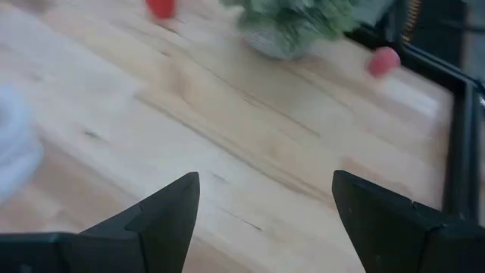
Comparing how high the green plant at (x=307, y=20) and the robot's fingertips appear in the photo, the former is higher.
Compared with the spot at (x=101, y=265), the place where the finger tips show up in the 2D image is higher.
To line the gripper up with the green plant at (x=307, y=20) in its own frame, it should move 4.3 centimeters to the right and 7.6 centimeters up.
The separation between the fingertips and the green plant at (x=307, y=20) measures 15.6 centimeters.
